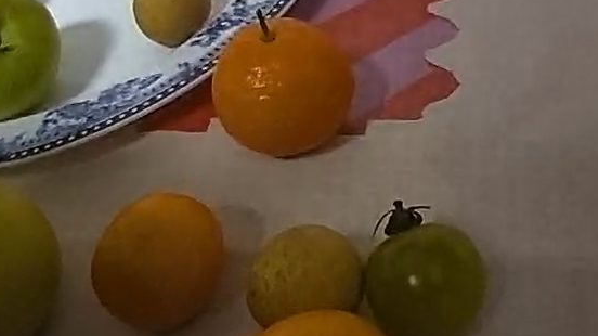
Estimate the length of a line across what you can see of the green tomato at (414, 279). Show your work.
Actual size ≈ 2.8 cm
Endpoints: (367, 257), (481, 310)
Size in pixels = √((481 - 367)² + (310 - 257)²) = 126 px
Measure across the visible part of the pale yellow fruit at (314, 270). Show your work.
Actual size ≈ 2.7 cm
Endpoints: (246, 283), (363, 262)
Size in pixels = √((363 - 246)² + (283 - 262)²) = 119 px
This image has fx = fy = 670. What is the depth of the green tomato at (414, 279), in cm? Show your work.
Depth = focal length × actual size / size in pixels = 670 × 2.8 / 126 = 14.9 cm
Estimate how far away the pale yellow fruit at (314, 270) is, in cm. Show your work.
Depth = focal length × actual size / size in pixels = 670 × 2.7 / 119 = 15.2 cm
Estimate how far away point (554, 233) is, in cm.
16.9
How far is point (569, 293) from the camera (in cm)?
15.9
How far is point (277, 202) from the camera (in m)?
0.188
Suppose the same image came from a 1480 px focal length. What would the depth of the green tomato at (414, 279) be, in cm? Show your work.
Depth = focal length × actual size / size in pixels = 1480 × 2.8 / 126 = 32.9 cm
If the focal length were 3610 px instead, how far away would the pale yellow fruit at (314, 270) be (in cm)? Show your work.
Depth = focal length × actual size / size in pixels = 3610 × 2.7 / 119 = 81.9 cm
